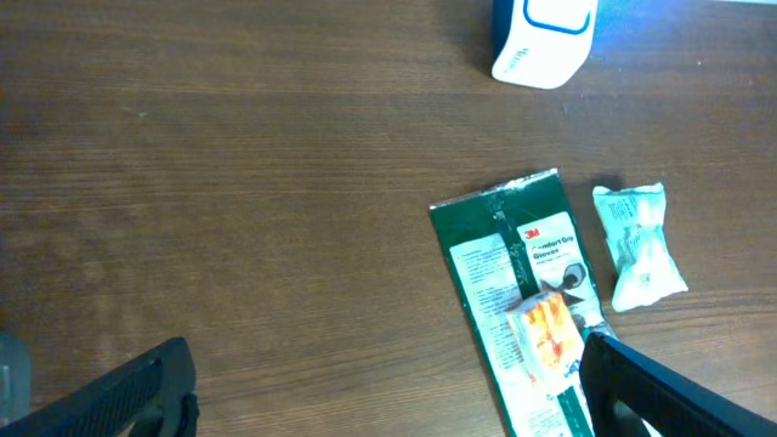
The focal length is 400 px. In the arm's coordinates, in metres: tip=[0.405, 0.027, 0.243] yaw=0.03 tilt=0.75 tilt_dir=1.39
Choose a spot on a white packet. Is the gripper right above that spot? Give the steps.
White packet: pixel (633, 208)
Spot straight below the gripper: (330, 337)
Error right in the picture ≈ 0.284 m
Error up in the picture ≈ 0.123 m
Picture right, in the arm's axes = (cos(yaw), sin(yaw)) = (cos(0.03), sin(0.03)) = (1.000, 0.030)
Picture up, in the arm's axes = (-sin(yaw), cos(yaw)) = (-0.030, 1.000)
Move = error right × picture right + error up × picture up = 0.284 × (1.000, 0.030) + 0.123 × (-0.030, 1.000) = (0.280, 0.132) m
New position = tip + move = (0.405, 0.027) + (0.280, 0.132) = (0.685, 0.159) m
Distance to move = √(0.280² + 0.132²) = 0.310 m
Lined up (within 0.02 m)? 0.310 ≥ 0.02, so no
